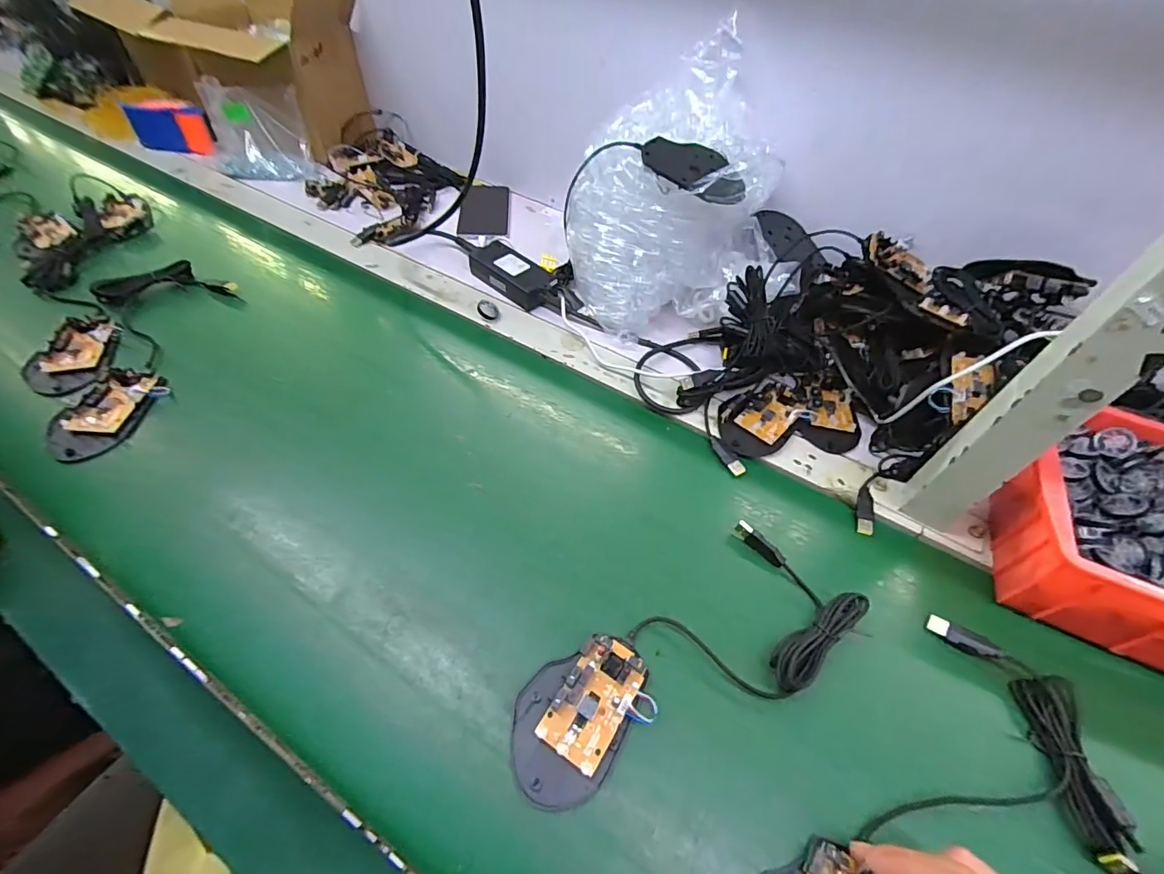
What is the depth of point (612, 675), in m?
0.340
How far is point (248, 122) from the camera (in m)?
0.713
